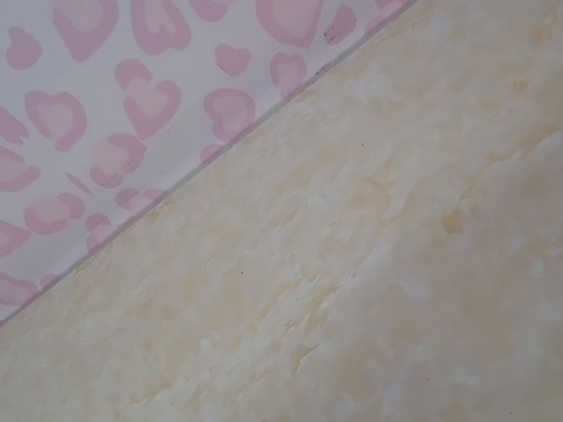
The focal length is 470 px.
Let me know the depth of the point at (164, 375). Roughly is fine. 16 in
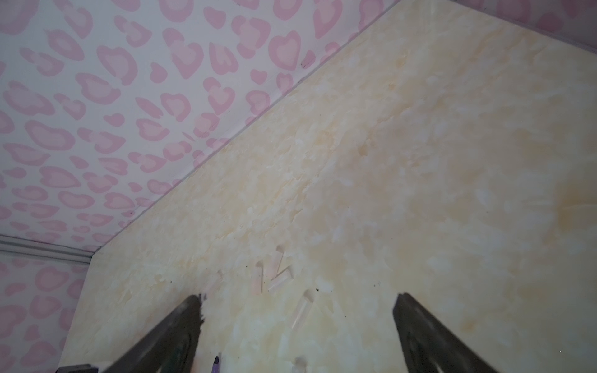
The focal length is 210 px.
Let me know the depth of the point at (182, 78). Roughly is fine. 17 in
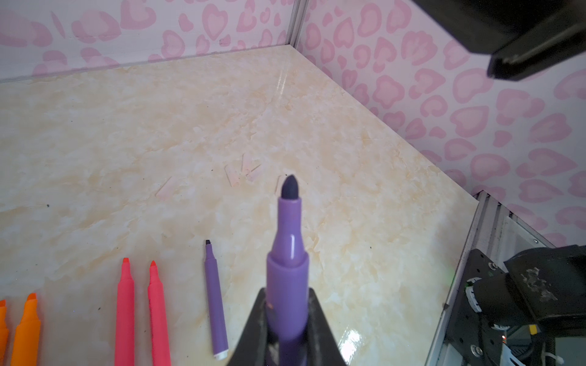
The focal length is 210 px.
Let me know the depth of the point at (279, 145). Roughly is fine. 17 in
